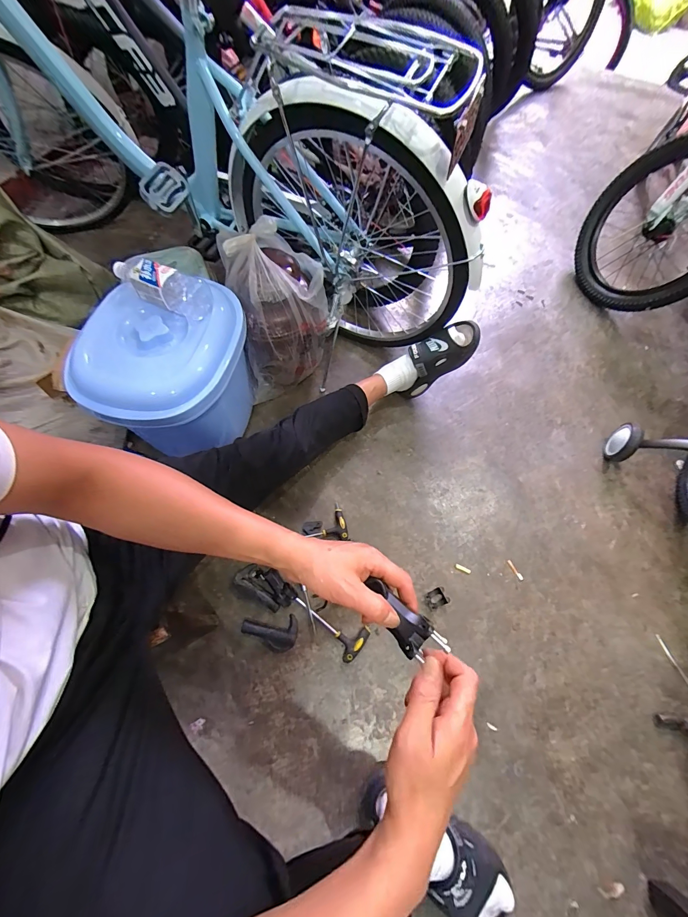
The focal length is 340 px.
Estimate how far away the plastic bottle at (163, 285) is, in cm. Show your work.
Edge pixels: (114, 263), (212, 307)
True size ≈ 21.5 cm
Size in the image = sqrt((212 - 114)^2 + (307 - 263)^2) = 107 px
Depth = focal length * true size / size in the image = 340 * 21.5 / 107 = 68.3 cm
